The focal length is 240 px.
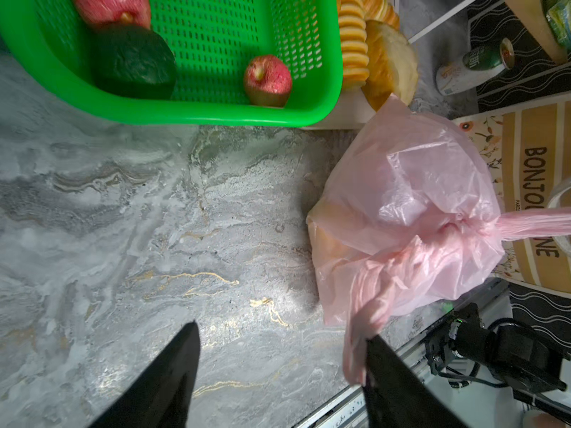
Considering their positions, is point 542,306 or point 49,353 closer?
point 49,353

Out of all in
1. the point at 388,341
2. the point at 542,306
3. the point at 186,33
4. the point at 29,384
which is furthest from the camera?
the point at 542,306

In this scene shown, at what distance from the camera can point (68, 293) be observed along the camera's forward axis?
0.707ft

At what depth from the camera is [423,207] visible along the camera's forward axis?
0.231 meters

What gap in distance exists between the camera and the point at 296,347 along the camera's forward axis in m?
0.340

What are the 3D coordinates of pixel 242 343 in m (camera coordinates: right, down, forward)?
(-0.053, 0.147, 0.300)

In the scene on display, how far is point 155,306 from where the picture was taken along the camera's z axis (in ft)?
0.824

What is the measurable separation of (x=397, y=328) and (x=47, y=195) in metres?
0.525

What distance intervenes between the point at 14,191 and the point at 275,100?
25.3cm

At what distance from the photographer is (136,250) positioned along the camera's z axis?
24.2 cm

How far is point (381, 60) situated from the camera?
367mm

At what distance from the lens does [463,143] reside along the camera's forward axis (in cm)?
22.8

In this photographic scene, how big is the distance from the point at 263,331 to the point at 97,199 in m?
0.235

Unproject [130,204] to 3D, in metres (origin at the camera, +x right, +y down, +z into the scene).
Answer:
(-0.158, -0.009, 0.239)

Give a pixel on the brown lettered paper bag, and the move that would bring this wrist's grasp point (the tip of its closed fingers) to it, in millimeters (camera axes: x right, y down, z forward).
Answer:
[542,200], offset (464, -69, 345)

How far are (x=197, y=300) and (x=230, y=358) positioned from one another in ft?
0.262

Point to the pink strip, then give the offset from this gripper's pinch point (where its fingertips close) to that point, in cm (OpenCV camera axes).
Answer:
(353,352), offset (2.9, 0.2, -0.4)

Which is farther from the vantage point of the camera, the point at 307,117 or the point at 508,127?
the point at 508,127

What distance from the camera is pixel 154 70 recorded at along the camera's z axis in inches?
7.65
